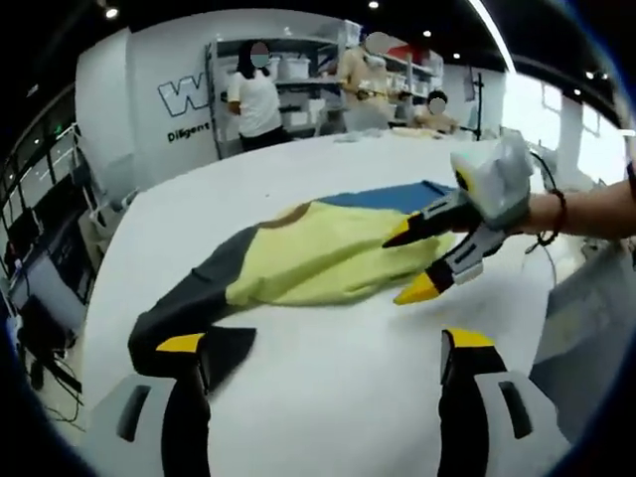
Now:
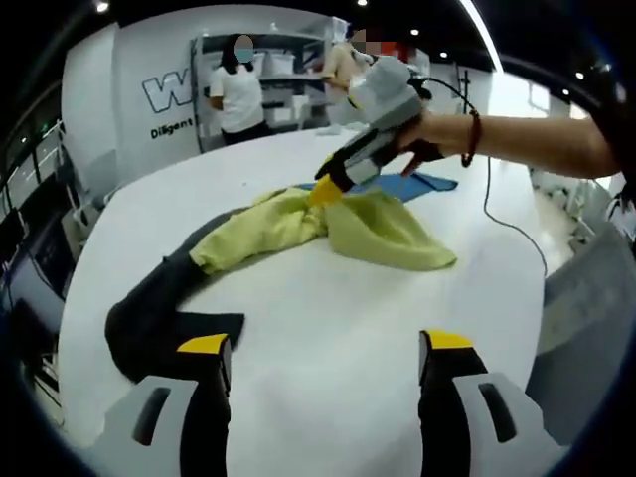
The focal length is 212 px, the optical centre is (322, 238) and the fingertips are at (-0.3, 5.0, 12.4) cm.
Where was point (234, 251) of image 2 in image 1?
[262, 268]
